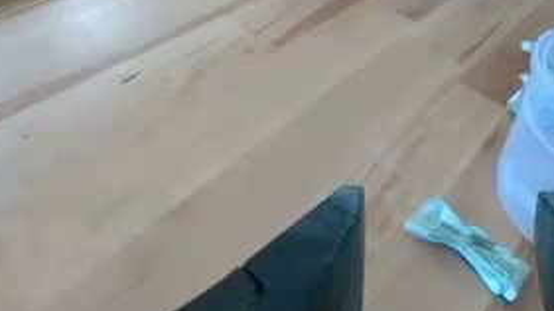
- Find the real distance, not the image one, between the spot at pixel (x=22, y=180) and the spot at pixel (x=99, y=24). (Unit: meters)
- Approximately 0.124 m
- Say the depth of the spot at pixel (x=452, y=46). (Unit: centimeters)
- Approximately 43.7 cm
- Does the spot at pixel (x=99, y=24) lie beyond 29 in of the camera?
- No
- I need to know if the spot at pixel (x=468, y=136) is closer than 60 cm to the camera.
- Yes
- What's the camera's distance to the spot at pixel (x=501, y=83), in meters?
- Approximately 0.414 m
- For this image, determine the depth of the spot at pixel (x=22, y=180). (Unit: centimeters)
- Approximately 28.9 cm
